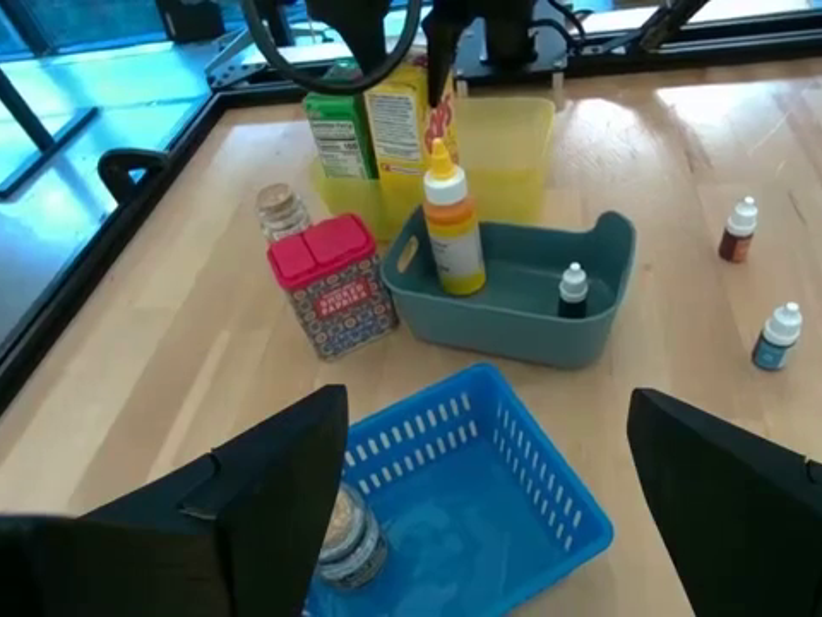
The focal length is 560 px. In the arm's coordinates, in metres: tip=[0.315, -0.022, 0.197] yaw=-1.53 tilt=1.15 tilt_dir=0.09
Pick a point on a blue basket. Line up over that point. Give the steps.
Blue basket: pixel (482, 448)
Where the gripper would land: below the picture
Offset right in the picture ~ -0.007 m
Offset up in the picture ~ 0.112 m
Picture right, in the arm's axes = (cos(yaw), sin(yaw)) = (cos(-1.53), sin(-1.53)) = (0.041, -0.999)
Picture up, in the arm's axes = (-sin(yaw), cos(yaw)) = (0.999, 0.041)
Move = offset right * picture right + offset up * picture up = -0.007 * (0.041, -0.999) + 0.112 * (0.999, 0.041) = (0.112, 0.012) m
Goal = tip + move = (0.315, -0.022) + (0.112, 0.012) = (0.427, -0.010) m
Distance to move = sqrt(0.112**2 + 0.012**2) = 0.113 m
Lined up before the move (within 0.02 m)? 0.113 >= 0.02, so no
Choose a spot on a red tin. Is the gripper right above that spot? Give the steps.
Red tin: pixel (336, 283)
Where the gripper would land: below the picture
Offset right in the picture ~ -0.091 m
Offset up in the picture ~ 0.200 m
Picture right, in the arm's axes = (cos(yaw), sin(yaw)) = (cos(-1.53), sin(-1.53)) = (0.041, -0.999)
Picture up, in the arm's axes = (-sin(yaw), cos(yaw)) = (0.999, 0.041)
Move = offset right * picture right + offset up * picture up = -0.091 * (0.041, -0.999) + 0.200 * (0.999, 0.041) = (0.196, 0.099) m
Goal = tip + move = (0.315, -0.022) + (0.196, 0.099) = (0.511, 0.077) m
Distance to move = sqrt(0.196**2 + 0.099**2) = 0.220 m
Lined up (within 0.02 m)? 0.220 >= 0.02, so no
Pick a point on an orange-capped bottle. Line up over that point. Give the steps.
Orange-capped bottle: pixel (451, 232)
Where the gripper would land: below the picture
Offset right in the picture ~ -0.016 m
Offset up in the picture ~ 0.239 m
Picture right, in the arm's axes = (cos(yaw), sin(yaw)) = (cos(-1.53), sin(-1.53)) = (0.041, -0.999)
Picture up, in the arm's axes = (-sin(yaw), cos(yaw)) = (0.999, 0.041)
Move = offset right * picture right + offset up * picture up = -0.016 * (0.041, -0.999) + 0.239 * (0.999, 0.041) = (0.238, 0.026) m
Goal = tip + move = (0.315, -0.022) + (0.238, 0.026) = (0.553, 0.004) m
Distance to move = sqrt(0.238**2 + 0.026**2) = 0.239 m
Lined up before the move (within 0.02 m)? 0.239 >= 0.02, so no
